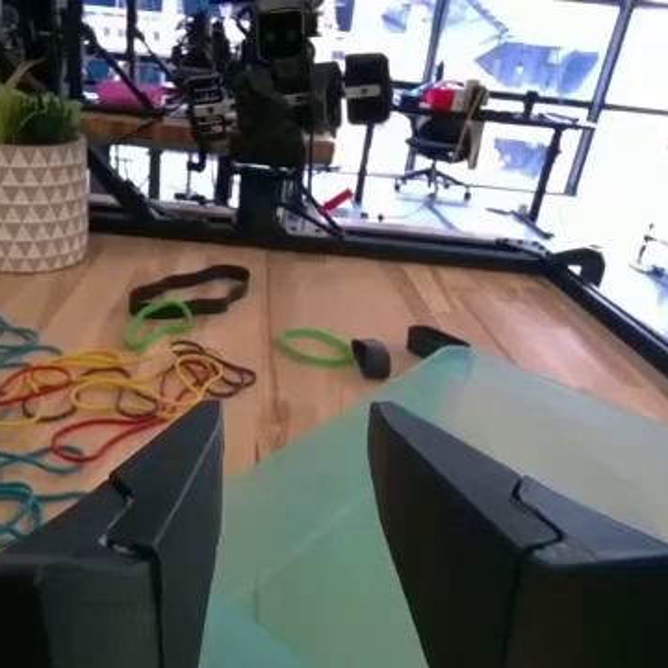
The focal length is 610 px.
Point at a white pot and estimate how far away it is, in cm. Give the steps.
Pixel: (19, 184)
Endpoints: (17, 147), (17, 271)
Size in pixels = 271 − 147 = 124 px
Physical size ≈ 11.7 cm
Distance from the camera = focal length × physical size / size in pixels = 610 × 11.7 / 124 = 57.6 cm
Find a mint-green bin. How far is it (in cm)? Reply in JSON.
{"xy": [307, 600], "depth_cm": 27.5}
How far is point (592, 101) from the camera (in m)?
3.903
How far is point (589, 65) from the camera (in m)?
3.844
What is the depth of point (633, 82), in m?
3.840
